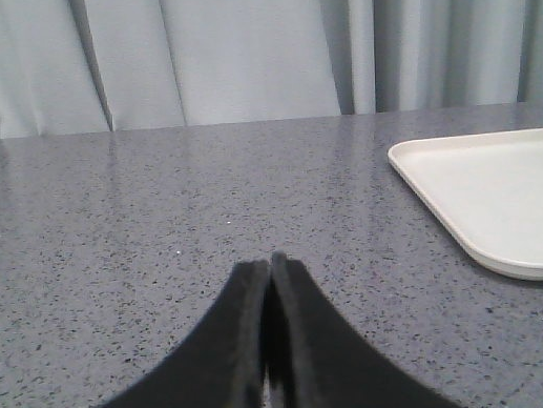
> Work out how far the spot at pixel (519,310) is from the camera's viewpoint.
(a) 3.1 centimeters (b) 12.6 centimeters (c) 25.4 centimeters (d) 6.2 centimeters
c
> Work out how far the spot at pixel (424,177) is from the camera's viewpoint.
(a) 41.0 centimeters (b) 28.8 centimeters (c) 20.2 centimeters
a
> Work out how far the spot at pixel (496,334) is from the camera's viewpoint.
(a) 47.0 centimeters (b) 24.0 centimeters (c) 91.9 centimeters (d) 12.2 centimeters
b
> Work out how far the spot at pixel (206,76) is from the camera's viewpoint.
(a) 26.6 centimeters (b) 57.3 centimeters (c) 123.6 centimeters
b
> Work out how far the spot at pixel (161,99) is from the camera's viewpoint.
(a) 95.5 centimeters (b) 58.0 centimeters
b
> Work out how far the spot at pixel (166,326) is from the camera's viewpoint.
(a) 26.0 centimeters (b) 54.4 centimeters (c) 37.6 centimeters (d) 78.5 centimeters
a
